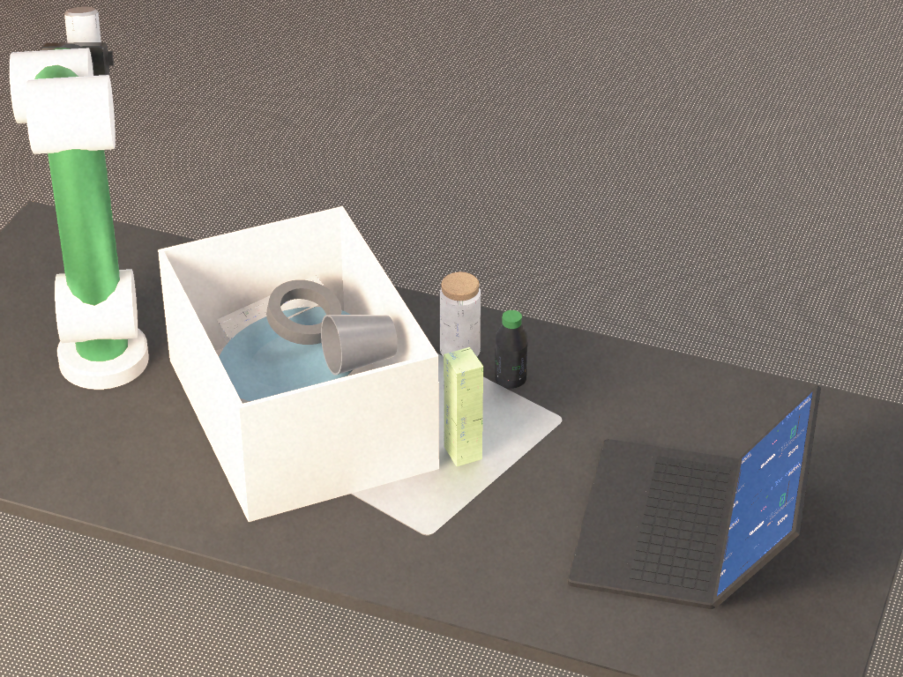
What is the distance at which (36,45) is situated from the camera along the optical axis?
5533 millimetres

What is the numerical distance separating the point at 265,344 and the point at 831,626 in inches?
37.49

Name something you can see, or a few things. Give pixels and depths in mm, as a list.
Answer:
- cup (357, 340): 3104 mm
- jar (459, 313): 3328 mm

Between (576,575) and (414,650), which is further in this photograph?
(414,650)

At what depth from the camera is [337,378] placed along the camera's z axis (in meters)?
3.150

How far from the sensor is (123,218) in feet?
16.202

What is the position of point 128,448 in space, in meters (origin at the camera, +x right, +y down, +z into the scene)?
(-0.491, 0.167, 3.245)

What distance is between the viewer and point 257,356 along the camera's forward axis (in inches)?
127.92

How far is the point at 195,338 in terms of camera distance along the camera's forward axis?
3158 mm

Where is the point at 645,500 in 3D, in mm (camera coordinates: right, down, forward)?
(286, 238, 3138)

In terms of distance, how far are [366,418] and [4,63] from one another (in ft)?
8.900

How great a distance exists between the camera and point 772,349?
14.976 ft

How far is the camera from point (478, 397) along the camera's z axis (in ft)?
10.302

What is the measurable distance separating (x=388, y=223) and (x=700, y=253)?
71.9cm

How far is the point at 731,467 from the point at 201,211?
6.851 ft

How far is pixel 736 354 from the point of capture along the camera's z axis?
14.931 feet

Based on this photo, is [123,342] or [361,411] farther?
[123,342]

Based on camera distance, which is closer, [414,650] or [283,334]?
[283,334]
